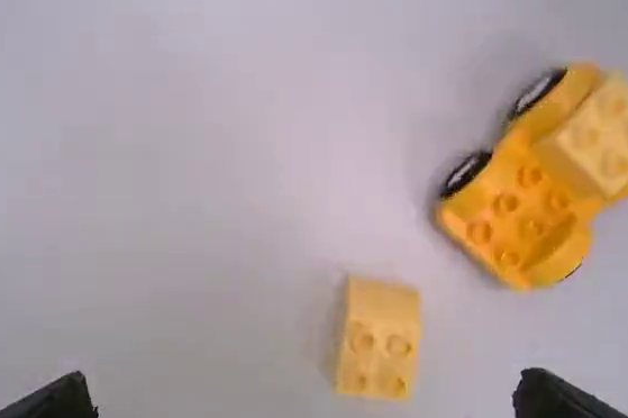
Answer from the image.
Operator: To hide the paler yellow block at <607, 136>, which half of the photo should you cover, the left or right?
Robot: Right
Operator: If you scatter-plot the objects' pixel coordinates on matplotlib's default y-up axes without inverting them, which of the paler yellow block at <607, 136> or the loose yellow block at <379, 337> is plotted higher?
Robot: The loose yellow block
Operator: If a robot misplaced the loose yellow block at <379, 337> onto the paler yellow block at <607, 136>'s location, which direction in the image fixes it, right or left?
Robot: Left
